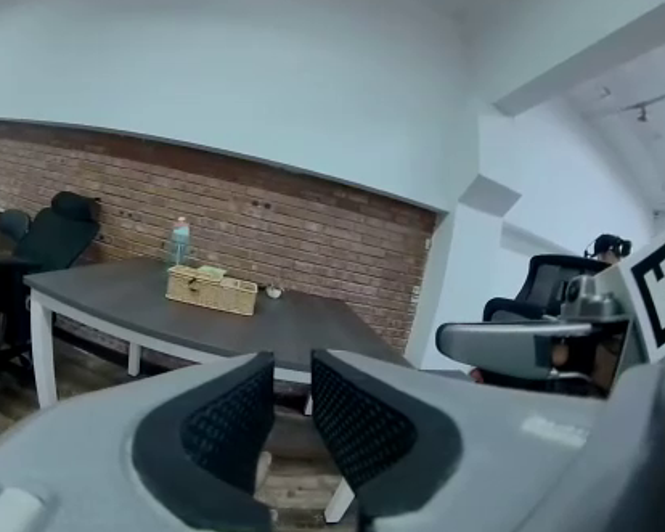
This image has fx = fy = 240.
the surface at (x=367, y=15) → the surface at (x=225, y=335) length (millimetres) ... 2063
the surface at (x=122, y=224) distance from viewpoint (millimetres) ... 1116
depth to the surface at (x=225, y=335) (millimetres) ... 627
